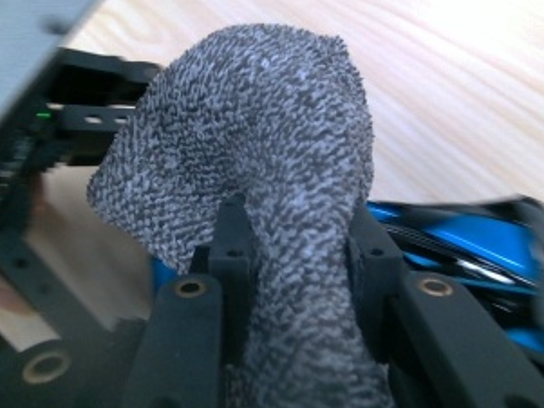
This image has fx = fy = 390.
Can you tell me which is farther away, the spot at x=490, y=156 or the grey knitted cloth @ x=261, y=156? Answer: the spot at x=490, y=156
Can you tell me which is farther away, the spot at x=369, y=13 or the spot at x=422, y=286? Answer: the spot at x=369, y=13
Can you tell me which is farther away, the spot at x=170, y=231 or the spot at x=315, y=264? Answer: the spot at x=170, y=231
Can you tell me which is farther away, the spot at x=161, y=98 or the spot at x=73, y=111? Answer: the spot at x=73, y=111
